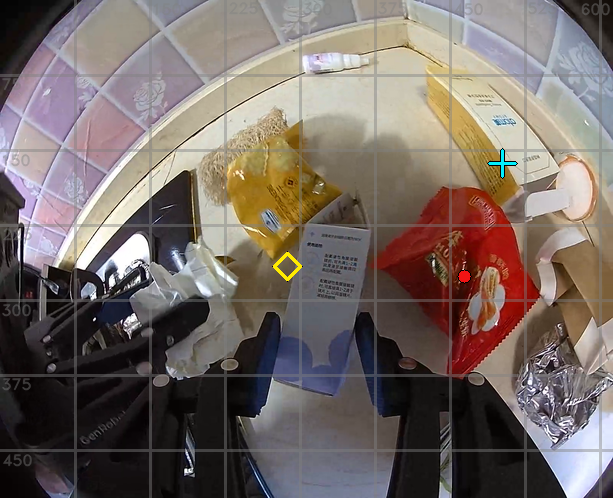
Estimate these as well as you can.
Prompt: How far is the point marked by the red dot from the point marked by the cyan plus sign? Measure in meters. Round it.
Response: ~0.09 m.

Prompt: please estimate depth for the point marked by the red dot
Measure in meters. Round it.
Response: ~0.13 m.

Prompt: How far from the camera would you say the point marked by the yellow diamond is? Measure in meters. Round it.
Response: ~0.20 m.

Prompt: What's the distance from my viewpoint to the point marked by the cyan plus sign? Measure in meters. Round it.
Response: ~0.12 m.

